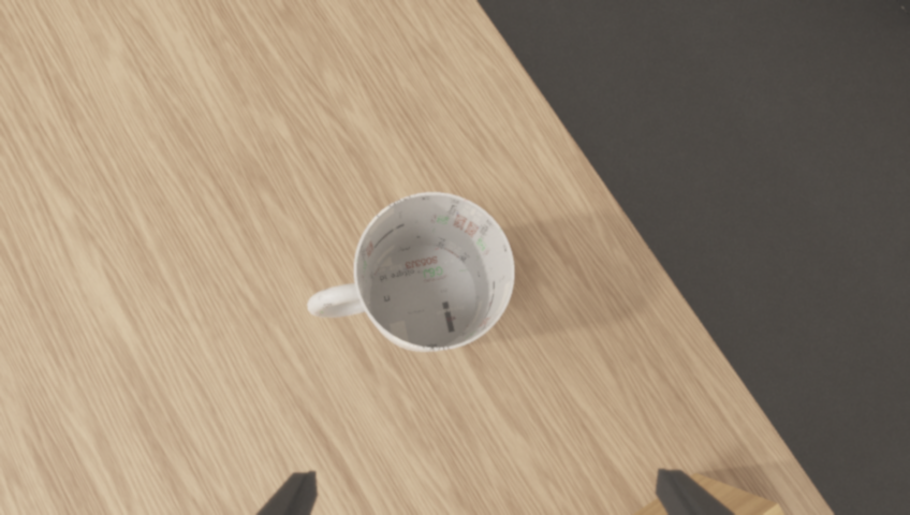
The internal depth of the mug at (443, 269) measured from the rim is 11 cm.
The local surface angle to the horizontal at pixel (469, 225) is 90 deg.
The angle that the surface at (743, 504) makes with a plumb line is 0 deg.
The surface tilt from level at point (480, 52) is 0 deg.
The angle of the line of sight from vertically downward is 14 deg.
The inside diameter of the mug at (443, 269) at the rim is 8 cm.
